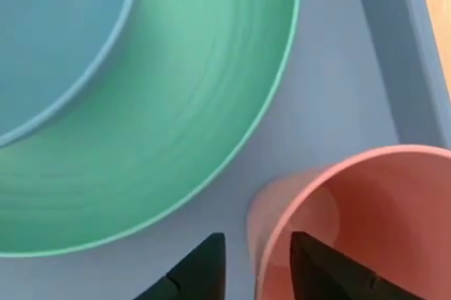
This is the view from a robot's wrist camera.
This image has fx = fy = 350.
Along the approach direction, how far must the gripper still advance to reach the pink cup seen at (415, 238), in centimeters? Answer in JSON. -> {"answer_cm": 1.8}
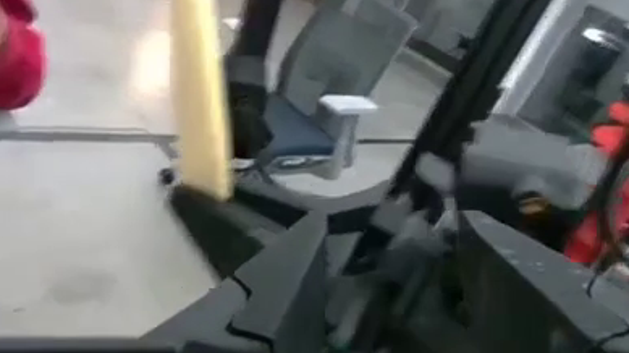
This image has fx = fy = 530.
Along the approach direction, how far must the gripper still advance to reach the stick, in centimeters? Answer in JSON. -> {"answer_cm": 7.6}
